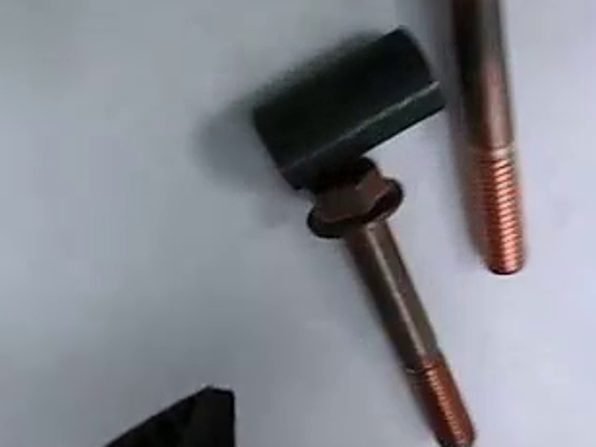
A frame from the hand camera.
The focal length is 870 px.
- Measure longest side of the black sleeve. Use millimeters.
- Estimated 36 millimetres.
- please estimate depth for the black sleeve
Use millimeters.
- Close to 170 millimetres.
